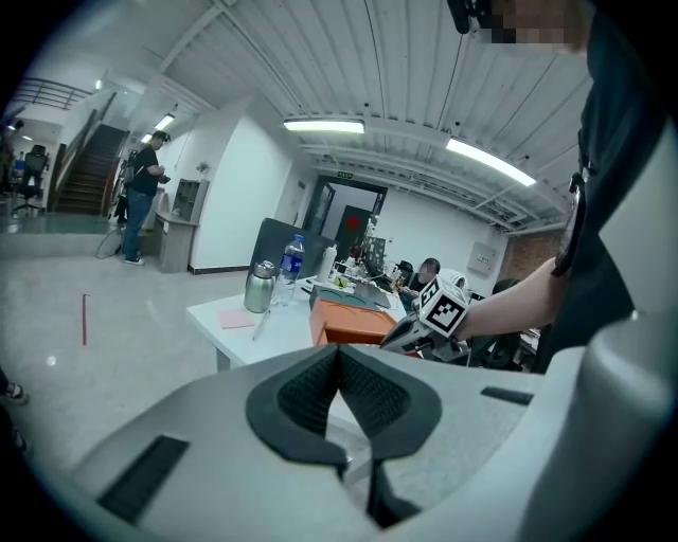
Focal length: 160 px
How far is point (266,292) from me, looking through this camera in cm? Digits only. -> 41
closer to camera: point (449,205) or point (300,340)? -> point (300,340)
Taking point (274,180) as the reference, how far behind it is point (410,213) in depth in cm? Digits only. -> 77
